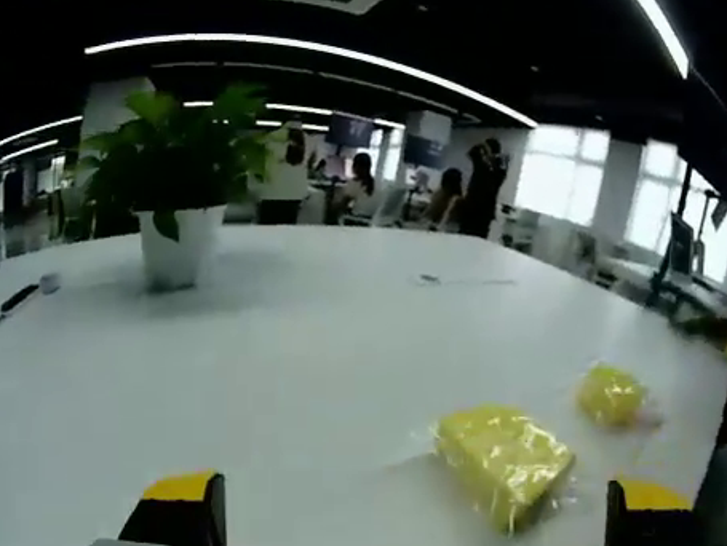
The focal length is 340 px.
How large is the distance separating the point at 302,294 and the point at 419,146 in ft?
11.958

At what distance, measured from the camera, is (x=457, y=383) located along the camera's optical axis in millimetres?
331

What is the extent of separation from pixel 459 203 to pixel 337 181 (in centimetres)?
124.2

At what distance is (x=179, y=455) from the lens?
0.196 m

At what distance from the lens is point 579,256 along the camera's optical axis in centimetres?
430.1

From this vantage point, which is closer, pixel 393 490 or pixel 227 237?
pixel 393 490

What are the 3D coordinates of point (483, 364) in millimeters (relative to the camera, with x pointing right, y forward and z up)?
(141, 373, -108)

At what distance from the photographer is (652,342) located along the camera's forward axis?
1.675 feet

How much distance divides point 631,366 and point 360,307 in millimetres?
449

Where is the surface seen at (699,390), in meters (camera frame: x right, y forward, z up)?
(0.554, 0.327, -0.175)

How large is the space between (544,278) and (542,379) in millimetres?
623

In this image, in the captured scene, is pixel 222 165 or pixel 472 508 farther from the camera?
pixel 222 165

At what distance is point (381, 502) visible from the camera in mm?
184

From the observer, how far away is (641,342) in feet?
1.662

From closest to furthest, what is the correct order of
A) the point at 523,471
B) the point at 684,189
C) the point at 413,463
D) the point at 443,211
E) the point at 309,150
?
1. the point at 523,471
2. the point at 413,463
3. the point at 684,189
4. the point at 309,150
5. the point at 443,211

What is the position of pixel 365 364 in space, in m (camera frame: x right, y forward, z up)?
(0.001, 0.350, -0.097)

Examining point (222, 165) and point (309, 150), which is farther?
point (309, 150)

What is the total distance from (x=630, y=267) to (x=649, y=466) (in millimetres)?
2305

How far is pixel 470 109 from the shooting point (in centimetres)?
573.1

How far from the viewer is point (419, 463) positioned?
0.722 ft

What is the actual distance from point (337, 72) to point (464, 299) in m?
5.351

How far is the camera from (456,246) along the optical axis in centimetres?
112.2

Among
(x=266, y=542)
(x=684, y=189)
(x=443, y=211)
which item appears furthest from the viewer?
(x=443, y=211)
